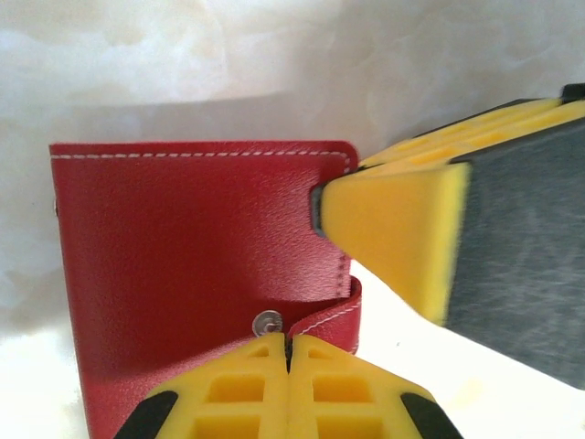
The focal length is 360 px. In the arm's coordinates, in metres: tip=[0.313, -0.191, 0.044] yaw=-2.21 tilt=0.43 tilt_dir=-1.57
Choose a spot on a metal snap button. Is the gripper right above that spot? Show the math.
Metal snap button: at (267, 322)
Spot straight below the gripper: (275, 332)
Offset right in the image ≈ -0.002 m
Offset up in the image ≈ 0.003 m
Image right, in the arm's axes = (cos(yaw), sin(yaw)) = (cos(-2.21), sin(-2.21)) = (-0.597, -0.803)
Image up, in the arm's axes = (-sin(yaw), cos(yaw)) = (0.803, -0.597)
Move = offset right × image right + offset up × image up = -0.002 × (-0.597, -0.803) + 0.003 × (0.803, -0.597) = (0.004, 0.000) m
Goal = tip + move = (0.313, -0.191) + (0.004, 0.000) = (0.317, -0.191) m
Length of the move = √(0.004² + 0.000²) = 0.004 m
Lined up (within 0.02 m)? 0.004 < 0.02, so yes
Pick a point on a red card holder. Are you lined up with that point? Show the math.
Red card holder: at (187, 238)
Spot straight below the gripper: (275, 332)
Offset right in the image ≈ -0.023 m
Offset up in the image ≈ 0.030 m
Image right, in the arm's axes = (cos(yaw), sin(yaw)) = (cos(-2.21), sin(-2.21)) = (-0.597, -0.803)
Image up, in the arm's axes = (-sin(yaw), cos(yaw)) = (0.803, -0.597)
Move = offset right × image right + offset up × image up = -0.023 × (-0.597, -0.803) + 0.030 × (0.803, -0.597) = (0.038, 0.001) m
Goal = tip + move = (0.313, -0.191) + (0.038, 0.001) = (0.351, -0.190) m
Length of the move = √(0.038² + 0.001²) = 0.038 m
Lined up (within 0.02 m)? 0.038 ≥ 0.02, so no
